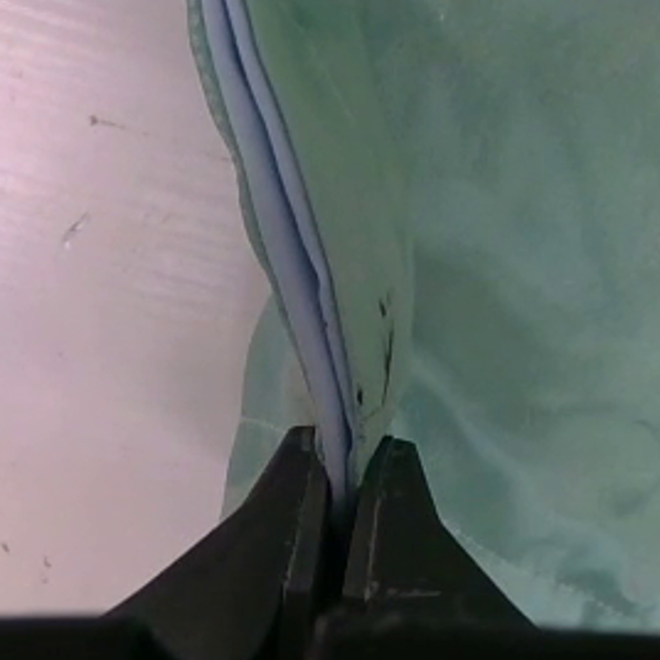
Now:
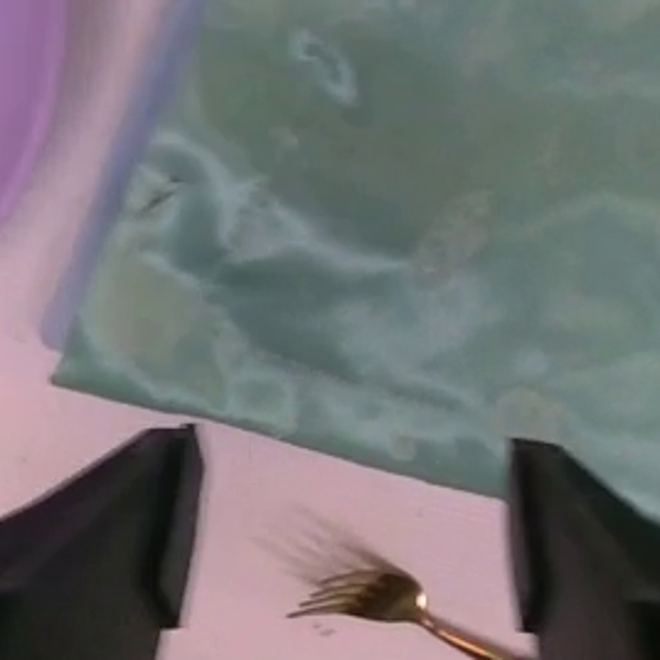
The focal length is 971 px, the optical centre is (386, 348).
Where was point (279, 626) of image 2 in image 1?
out of view
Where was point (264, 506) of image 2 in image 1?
out of view
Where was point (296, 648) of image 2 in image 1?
out of view
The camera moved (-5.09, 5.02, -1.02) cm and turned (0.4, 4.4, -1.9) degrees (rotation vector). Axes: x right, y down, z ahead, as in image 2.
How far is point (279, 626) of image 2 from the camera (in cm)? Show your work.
In image 1: out of view, so can't triangulate
Depth by eye: about 33.0 cm
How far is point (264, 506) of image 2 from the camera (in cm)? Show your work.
In image 1: out of view, so can't triangulate
Depth by eye: about 29.9 cm
